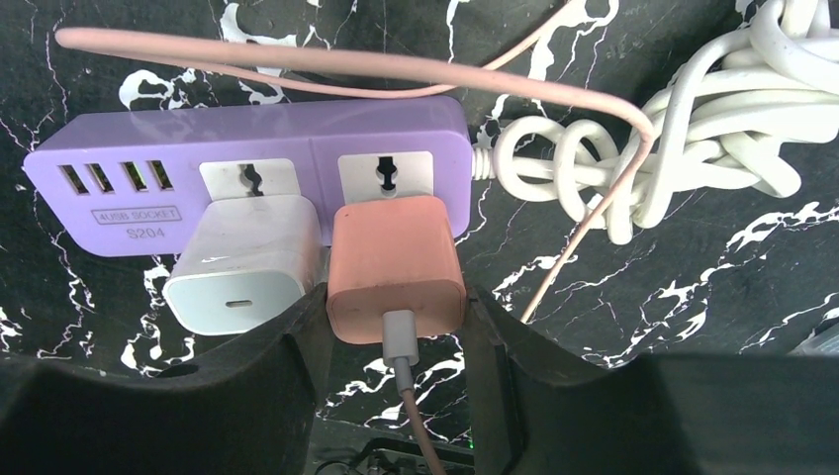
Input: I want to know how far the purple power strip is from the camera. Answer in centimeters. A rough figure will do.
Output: 15
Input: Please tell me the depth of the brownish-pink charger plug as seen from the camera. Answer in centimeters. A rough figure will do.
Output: 13
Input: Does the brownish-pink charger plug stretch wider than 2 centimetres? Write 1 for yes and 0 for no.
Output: 1
